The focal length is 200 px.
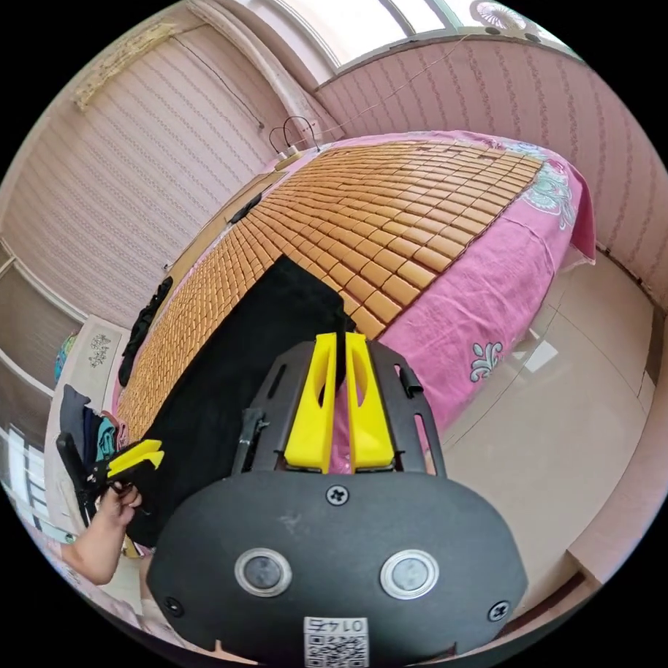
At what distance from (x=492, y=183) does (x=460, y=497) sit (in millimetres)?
352

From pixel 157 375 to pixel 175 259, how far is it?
1.338m

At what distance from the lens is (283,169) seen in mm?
845

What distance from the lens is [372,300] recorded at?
0.676 feet

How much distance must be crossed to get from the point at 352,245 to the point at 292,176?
0.670 m

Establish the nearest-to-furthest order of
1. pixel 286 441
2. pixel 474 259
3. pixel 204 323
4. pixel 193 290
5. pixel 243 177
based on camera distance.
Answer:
pixel 286 441 → pixel 474 259 → pixel 204 323 → pixel 193 290 → pixel 243 177

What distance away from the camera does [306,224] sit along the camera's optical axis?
36.3 centimetres

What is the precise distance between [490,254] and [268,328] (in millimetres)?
275

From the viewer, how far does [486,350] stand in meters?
0.153

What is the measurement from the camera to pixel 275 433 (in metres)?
0.064

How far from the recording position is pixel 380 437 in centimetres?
6.3

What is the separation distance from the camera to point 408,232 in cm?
22.0

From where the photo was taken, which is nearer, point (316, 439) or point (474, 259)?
point (316, 439)

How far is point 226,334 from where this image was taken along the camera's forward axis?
0.311 m

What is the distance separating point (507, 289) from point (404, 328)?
10.9cm

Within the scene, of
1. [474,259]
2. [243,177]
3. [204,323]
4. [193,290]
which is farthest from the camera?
[243,177]

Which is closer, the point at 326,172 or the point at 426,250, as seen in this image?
the point at 426,250

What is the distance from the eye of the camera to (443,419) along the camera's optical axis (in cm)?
15.5

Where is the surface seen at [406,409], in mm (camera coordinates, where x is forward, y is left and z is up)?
(71, -27, -28)

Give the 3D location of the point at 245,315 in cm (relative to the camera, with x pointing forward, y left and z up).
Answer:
(30.2, 13.8, 2.9)

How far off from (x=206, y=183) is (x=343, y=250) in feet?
5.425

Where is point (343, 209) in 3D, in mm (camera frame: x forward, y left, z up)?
(322, -16, 219)

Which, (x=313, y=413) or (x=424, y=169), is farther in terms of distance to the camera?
(x=424, y=169)
